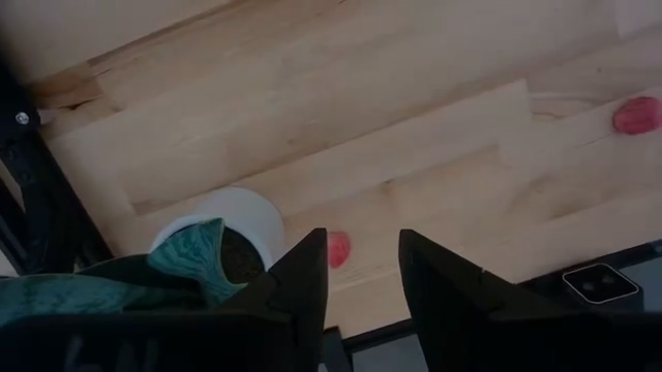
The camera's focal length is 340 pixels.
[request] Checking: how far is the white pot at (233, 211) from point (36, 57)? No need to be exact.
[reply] about 21 centimetres
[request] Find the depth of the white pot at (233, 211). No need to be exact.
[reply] about 26 centimetres
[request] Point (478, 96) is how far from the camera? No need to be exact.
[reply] about 29 centimetres
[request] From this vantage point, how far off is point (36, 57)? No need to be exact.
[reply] about 27 centimetres
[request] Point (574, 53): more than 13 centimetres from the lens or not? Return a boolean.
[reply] true
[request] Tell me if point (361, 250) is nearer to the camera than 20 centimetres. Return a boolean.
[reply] false
